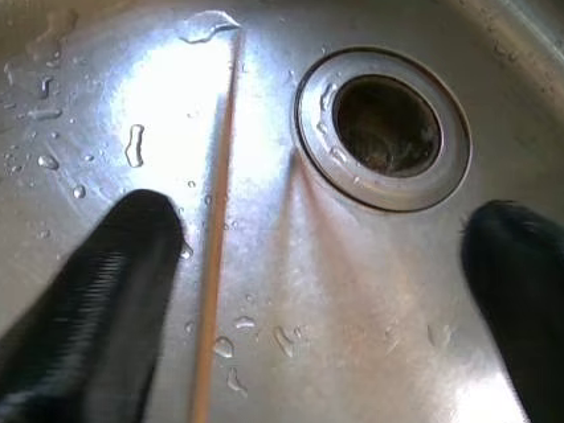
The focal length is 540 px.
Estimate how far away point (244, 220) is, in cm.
25.3
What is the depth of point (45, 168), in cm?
24.0
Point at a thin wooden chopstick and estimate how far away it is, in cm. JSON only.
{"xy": [213, 257], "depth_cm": 24.2}
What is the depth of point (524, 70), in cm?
32.3
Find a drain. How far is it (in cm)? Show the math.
Pixel: (385, 123)
Edge pixels: (316, 64), (447, 195)
Apparent span = √((447 − 316)² + (195 − 64)²) = 185 px
Real span ≈ 10.0 cm
Distance from the camera = focal length × real span / apparent span = 540 × 10.0 / 185 = 29.2 cm
